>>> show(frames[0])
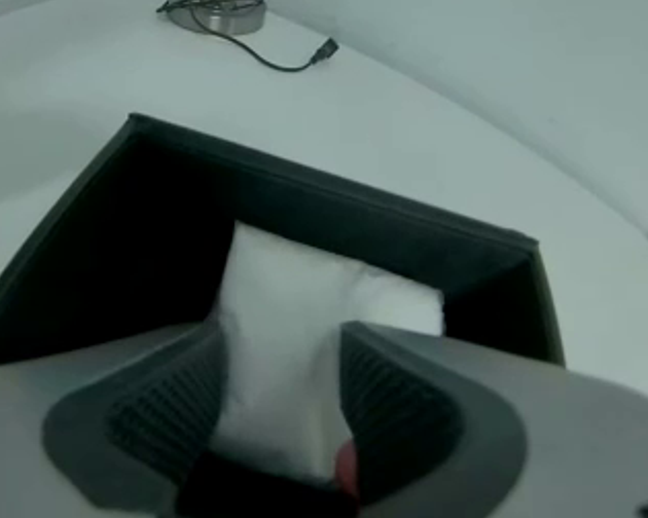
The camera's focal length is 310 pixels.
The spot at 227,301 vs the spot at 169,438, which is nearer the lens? The spot at 169,438.
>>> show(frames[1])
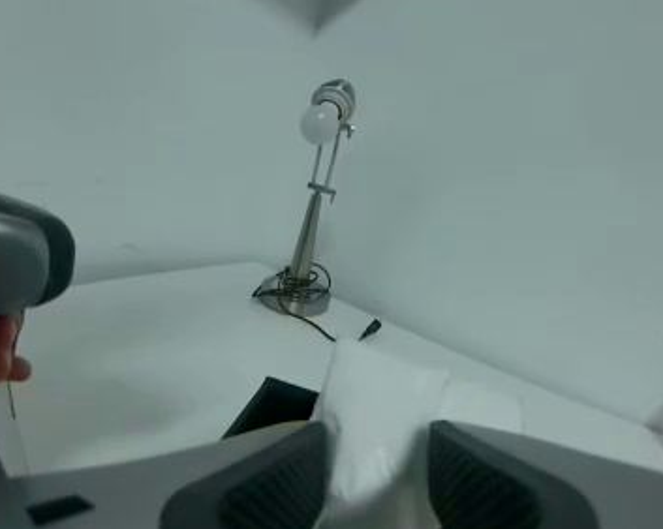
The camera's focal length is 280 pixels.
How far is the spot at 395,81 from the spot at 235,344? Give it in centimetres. Approximately 64.2 cm.
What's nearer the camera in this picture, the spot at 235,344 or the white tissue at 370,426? The white tissue at 370,426.
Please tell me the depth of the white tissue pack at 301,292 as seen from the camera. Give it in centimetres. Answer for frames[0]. Approximately 12.8 cm.
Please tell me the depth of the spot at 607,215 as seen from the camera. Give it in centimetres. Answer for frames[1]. Approximately 35.9 cm.
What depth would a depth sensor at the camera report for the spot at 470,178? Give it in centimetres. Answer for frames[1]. Approximately 51.1 cm.
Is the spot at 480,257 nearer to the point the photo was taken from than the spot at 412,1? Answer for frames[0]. Yes.
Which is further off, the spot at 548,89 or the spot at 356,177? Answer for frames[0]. The spot at 548,89.
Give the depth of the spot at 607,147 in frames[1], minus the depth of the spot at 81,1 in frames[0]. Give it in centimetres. 6.1 cm.
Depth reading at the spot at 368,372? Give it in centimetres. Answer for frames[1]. Approximately 11.9 cm.
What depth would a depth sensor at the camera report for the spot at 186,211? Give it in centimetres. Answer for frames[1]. Approximately 65.5 cm.
